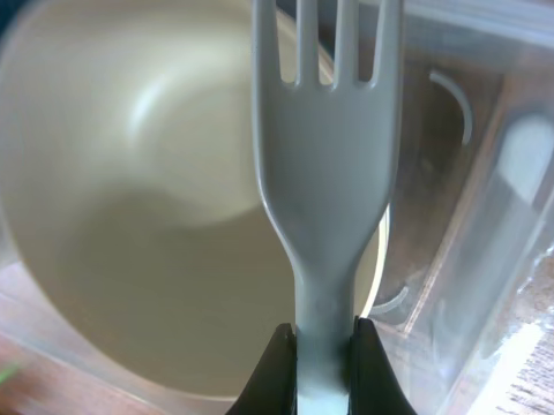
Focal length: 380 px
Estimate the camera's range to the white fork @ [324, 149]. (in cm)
I'd estimate 9 cm.
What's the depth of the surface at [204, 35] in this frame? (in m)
The depth is 0.18 m.
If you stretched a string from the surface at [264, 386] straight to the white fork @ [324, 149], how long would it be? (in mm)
52 mm or so.
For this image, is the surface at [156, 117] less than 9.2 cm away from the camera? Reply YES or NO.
NO.
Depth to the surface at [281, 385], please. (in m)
The depth is 0.06 m.
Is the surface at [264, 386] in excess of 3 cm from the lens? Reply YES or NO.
YES.
